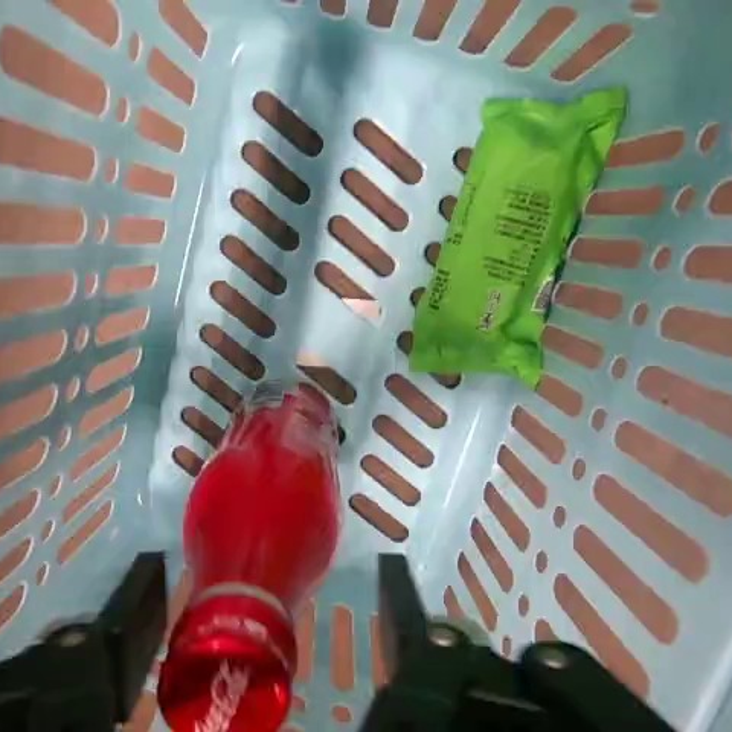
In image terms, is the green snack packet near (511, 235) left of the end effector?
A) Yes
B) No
B
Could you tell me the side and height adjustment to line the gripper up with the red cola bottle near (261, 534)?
left by 3 mm, then up by 11 mm
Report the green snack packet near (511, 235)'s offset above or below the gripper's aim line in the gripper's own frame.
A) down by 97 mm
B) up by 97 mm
B
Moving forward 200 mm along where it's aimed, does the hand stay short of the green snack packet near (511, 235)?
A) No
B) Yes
A
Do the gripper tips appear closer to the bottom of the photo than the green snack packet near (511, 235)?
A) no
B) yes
B
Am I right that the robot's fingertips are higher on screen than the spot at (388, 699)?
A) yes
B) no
A
